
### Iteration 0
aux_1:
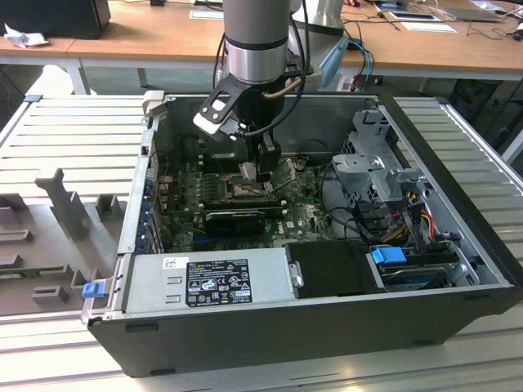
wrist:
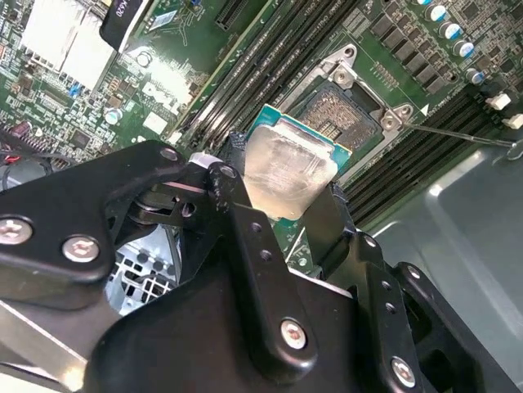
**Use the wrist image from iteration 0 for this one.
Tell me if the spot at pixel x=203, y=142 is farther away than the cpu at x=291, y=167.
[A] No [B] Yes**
B


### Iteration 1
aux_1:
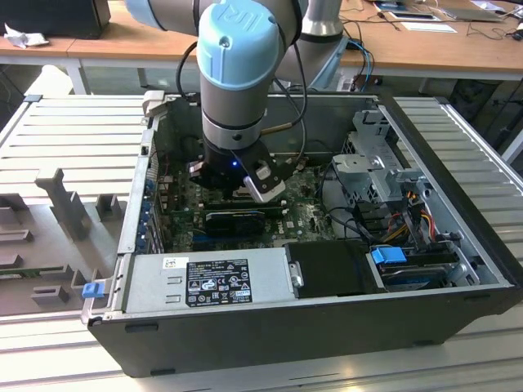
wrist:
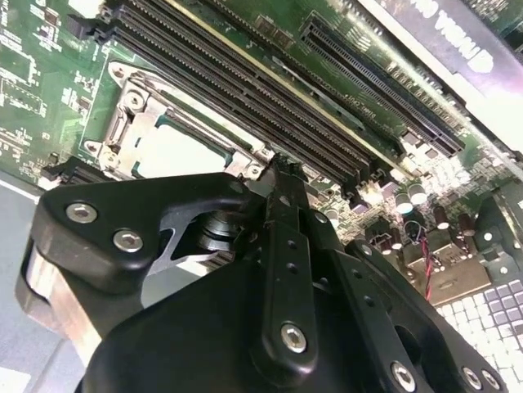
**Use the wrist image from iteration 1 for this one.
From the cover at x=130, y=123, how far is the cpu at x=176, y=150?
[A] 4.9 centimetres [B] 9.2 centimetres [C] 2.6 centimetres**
C

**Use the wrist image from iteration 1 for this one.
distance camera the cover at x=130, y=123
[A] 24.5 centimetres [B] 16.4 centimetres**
B

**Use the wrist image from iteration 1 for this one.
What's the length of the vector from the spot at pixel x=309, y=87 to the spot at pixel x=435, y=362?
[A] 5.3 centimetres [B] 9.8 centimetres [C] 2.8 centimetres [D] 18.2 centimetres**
B

